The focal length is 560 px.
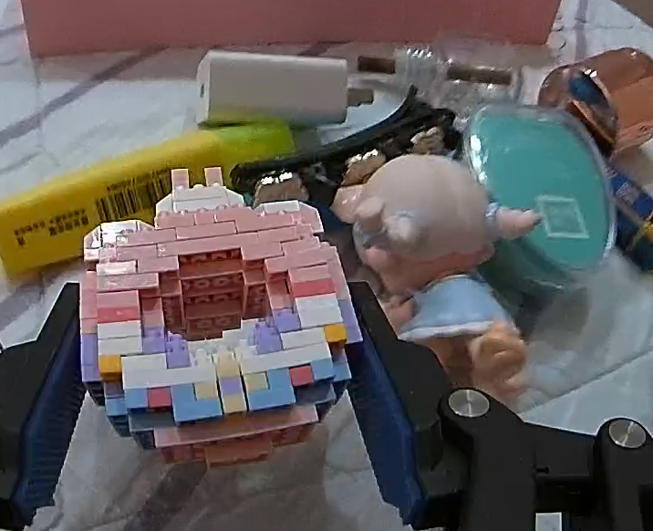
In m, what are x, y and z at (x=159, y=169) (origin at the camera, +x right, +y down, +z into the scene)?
(-0.049, -0.028, 0.157)

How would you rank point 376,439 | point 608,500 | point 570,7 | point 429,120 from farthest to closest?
point 570,7 → point 429,120 → point 376,439 → point 608,500

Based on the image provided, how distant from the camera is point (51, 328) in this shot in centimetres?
9.2

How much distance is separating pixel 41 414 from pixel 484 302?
10.9cm

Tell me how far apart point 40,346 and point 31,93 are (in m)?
0.151

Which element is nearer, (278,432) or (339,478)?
(278,432)

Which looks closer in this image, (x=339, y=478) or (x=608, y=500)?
(x=608, y=500)

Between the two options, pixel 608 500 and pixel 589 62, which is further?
pixel 589 62

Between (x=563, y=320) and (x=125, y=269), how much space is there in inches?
5.28

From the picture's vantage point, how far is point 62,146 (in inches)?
7.06

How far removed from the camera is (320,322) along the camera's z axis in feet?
0.325

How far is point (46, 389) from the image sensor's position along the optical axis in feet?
0.260

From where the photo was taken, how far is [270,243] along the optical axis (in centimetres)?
10.7

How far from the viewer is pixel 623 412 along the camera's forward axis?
0.151 metres

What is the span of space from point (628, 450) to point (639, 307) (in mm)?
123

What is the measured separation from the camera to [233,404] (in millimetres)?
89

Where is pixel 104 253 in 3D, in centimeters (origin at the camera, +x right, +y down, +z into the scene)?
(-4.2, -0.2, 10.1)

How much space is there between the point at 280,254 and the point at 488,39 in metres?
0.229

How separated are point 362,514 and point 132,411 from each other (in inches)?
2.56

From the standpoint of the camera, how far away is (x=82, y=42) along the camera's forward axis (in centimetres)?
21.6

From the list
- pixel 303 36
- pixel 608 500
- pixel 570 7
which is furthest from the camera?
pixel 570 7

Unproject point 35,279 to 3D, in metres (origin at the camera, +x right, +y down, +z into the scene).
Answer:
(-0.081, 0.007, 0.145)

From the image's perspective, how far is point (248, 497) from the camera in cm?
12.2
